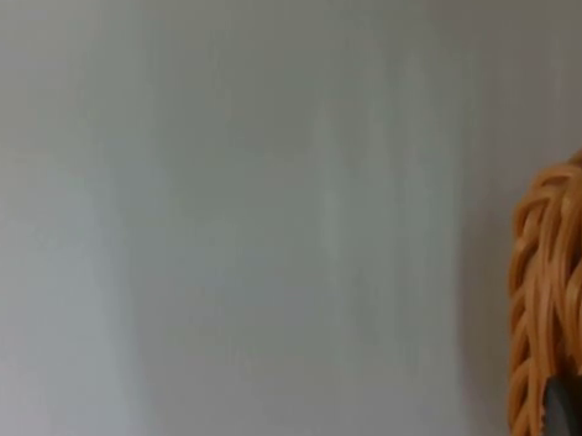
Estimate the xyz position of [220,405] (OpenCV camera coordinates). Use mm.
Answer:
(-20, 53, 213)

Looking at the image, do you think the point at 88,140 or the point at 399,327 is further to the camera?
the point at 399,327

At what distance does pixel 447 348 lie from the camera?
0.236m

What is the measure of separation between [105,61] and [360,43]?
6.5 centimetres

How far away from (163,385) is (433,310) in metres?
0.083

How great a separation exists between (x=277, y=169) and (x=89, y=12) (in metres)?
0.059

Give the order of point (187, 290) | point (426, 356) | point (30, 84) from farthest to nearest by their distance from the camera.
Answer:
point (426, 356)
point (187, 290)
point (30, 84)

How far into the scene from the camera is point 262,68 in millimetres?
193

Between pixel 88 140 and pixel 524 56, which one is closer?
pixel 88 140

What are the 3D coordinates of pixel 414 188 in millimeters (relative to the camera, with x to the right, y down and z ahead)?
(36, -9, 217)

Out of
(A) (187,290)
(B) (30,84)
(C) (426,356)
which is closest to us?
(B) (30,84)

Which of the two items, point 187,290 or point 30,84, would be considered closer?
point 30,84

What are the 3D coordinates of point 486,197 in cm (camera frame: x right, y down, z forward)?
(5.9, -0.6, 22.7)

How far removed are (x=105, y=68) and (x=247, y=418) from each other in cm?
10.4

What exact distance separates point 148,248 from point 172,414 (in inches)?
1.89

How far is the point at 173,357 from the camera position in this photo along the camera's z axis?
205 millimetres

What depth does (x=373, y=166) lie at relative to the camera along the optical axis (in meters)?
0.211

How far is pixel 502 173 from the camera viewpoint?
0.743ft

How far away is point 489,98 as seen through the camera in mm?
218

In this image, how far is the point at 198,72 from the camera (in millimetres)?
187

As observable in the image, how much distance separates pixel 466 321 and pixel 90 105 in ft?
0.426

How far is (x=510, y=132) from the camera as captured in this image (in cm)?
22.4

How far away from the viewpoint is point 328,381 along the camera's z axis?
224 mm
